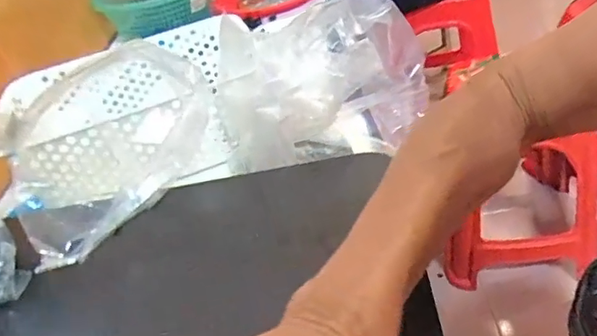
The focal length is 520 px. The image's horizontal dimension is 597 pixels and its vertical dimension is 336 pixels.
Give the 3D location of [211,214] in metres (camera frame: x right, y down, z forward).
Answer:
(-0.070, 0.037, 0.426)

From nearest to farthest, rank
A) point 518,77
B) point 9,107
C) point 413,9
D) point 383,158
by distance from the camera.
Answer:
point 518,77, point 383,158, point 9,107, point 413,9

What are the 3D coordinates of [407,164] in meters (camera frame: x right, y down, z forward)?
(0.064, -0.002, 0.298)

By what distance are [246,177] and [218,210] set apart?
0.115 feet

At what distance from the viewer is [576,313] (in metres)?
0.709

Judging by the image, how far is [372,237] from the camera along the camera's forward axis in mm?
257

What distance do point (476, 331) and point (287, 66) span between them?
978 millimetres

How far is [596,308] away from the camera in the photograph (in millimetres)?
694

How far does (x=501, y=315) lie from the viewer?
117.9 cm

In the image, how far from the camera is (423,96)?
0.522m

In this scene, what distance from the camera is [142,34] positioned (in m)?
1.086

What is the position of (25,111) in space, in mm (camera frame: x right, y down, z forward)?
(-366, -76, 723)

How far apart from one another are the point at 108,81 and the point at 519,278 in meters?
0.961

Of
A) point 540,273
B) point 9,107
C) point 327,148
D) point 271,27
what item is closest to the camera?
point 327,148

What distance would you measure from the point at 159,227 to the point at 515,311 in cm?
101.2

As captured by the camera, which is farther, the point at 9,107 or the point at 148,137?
the point at 9,107

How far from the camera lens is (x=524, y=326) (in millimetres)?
1172

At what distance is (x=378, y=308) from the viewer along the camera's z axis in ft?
0.719

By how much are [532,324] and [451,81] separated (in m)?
0.590

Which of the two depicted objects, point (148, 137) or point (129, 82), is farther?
point (129, 82)

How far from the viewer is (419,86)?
513 mm

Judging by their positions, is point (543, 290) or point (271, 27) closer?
point (271, 27)

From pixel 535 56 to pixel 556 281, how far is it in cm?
100.7
